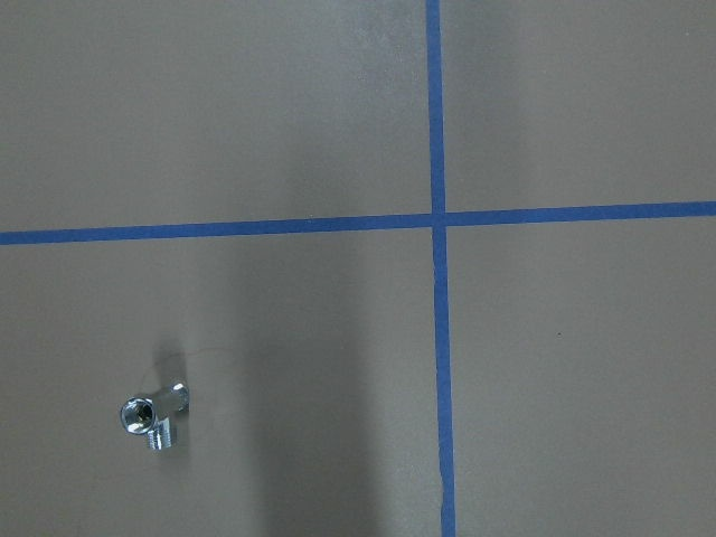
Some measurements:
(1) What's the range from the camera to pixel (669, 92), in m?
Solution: It's 0.363 metres away.
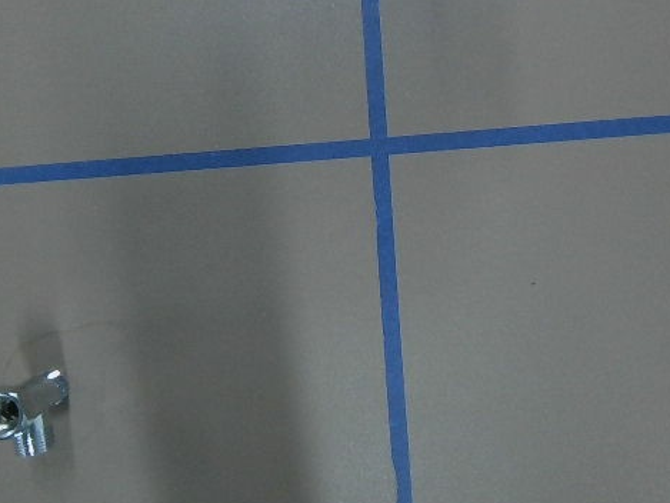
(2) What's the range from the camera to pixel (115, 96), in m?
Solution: It's 0.382 metres away.
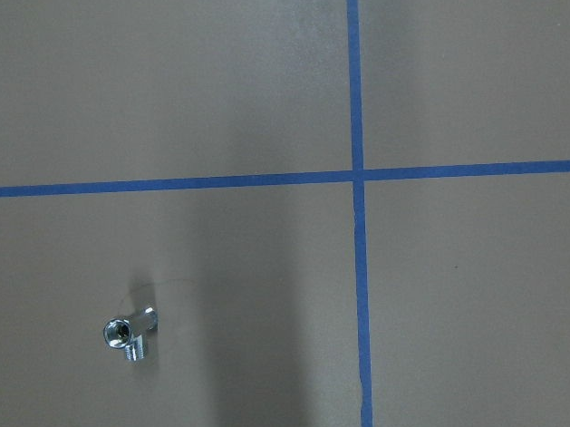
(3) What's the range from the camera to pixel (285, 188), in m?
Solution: It's 0.386 metres away.
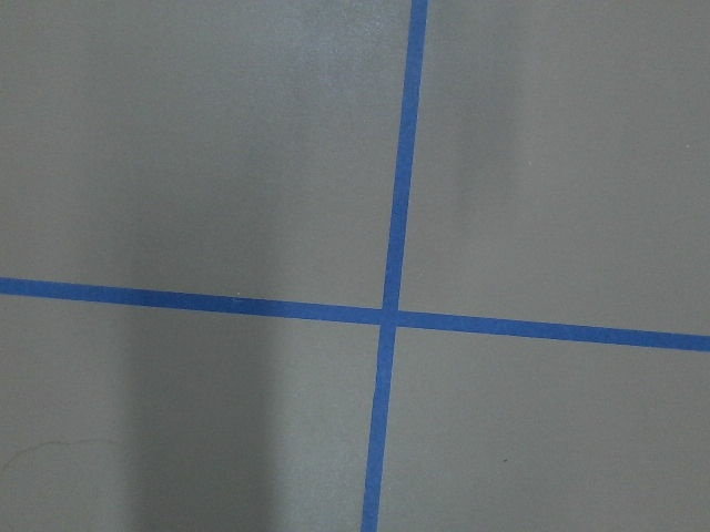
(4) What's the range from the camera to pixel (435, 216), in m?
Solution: It's 0.319 metres away.
